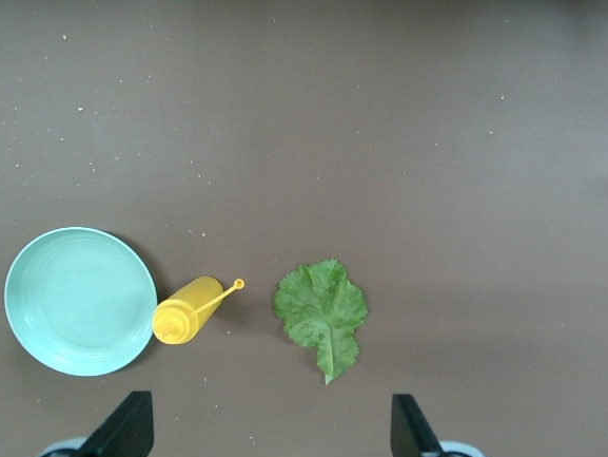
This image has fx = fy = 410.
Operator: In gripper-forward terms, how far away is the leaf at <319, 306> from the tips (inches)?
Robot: The leaf at <319, 306>: 14.9in.
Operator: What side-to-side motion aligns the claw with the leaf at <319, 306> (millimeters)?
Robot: Best guess: 36mm right.
